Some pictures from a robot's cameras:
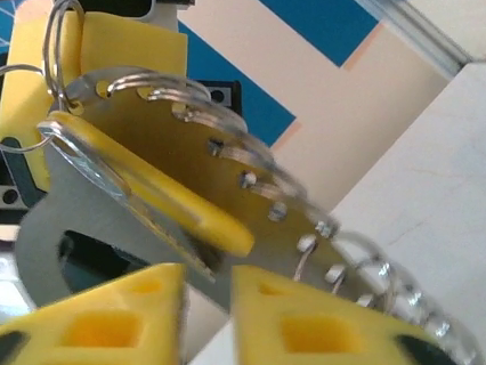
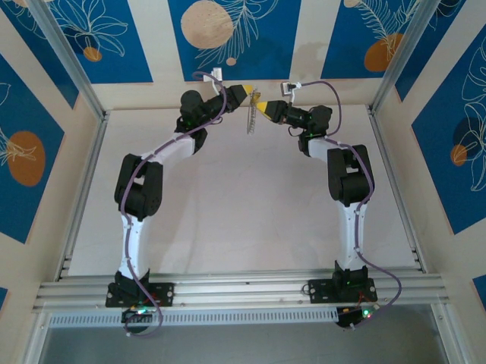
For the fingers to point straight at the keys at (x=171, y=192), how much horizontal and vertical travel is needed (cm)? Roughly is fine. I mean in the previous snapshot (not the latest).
Left by 1 cm; up by 2 cm
